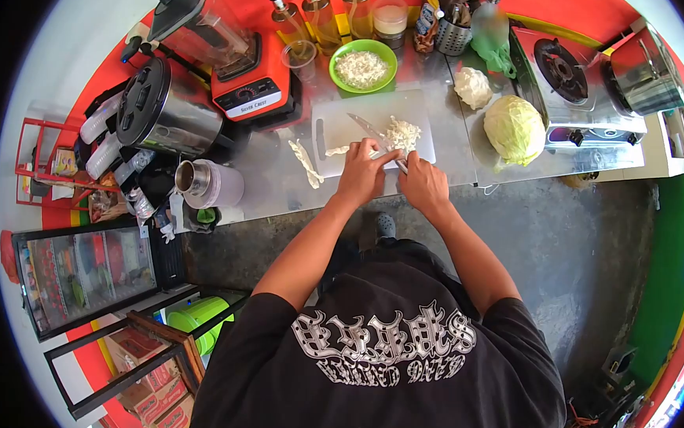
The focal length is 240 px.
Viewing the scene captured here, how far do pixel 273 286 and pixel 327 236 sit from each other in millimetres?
137

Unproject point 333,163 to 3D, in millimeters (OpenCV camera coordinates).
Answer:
(-22, -130, 614)

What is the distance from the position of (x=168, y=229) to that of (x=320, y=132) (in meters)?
0.77

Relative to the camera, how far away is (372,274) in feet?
1.40

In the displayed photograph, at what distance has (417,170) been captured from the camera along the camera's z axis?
17.88 inches

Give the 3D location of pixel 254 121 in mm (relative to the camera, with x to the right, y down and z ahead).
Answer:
(-280, -288, 688)

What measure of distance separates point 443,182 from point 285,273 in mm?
345

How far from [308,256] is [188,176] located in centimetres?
37.3

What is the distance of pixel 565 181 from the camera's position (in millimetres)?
1108

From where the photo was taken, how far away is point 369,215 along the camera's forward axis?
1357 millimetres

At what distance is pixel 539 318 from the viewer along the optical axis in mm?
1178

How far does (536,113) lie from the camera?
0.41 metres

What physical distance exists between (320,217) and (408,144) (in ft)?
0.96

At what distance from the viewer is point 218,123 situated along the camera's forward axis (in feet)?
1.90

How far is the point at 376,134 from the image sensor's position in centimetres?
54.3

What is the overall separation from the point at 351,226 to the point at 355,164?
0.88 m

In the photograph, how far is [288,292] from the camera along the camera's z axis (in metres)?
0.36

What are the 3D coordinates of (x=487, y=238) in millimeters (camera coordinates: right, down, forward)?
(888, 153, 1281)
